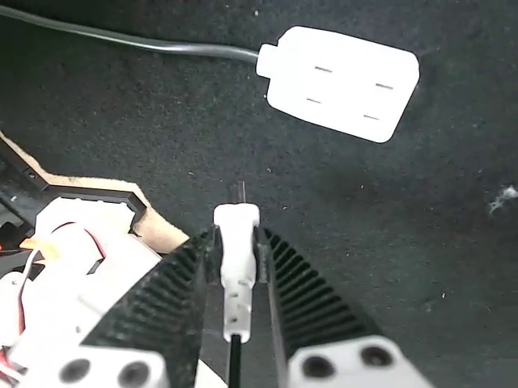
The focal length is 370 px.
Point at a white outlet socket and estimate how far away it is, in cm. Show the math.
Position in the image: (340, 81)
Endpoints: (258, 58), (408, 101)
Size in the image = sqrt((408 - 258)^2 + (101 - 58)^2) = 156 px
Actual size: about 5.8 cm
Distance = focal length * actual size / size in the image = 370 * 5.8 / 156 = 13.8 cm
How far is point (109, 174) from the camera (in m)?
0.207
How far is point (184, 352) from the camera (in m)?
0.085
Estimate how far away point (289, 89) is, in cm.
14.3
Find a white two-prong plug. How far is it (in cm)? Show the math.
Position in the image: (236, 262)
Endpoints: (236, 204), (236, 334)
Size in the image = 334 - 204 = 130 px
Actual size: about 4.6 cm
Distance = focal length * actual size / size in the image = 370 * 4.6 / 130 = 13.1 cm
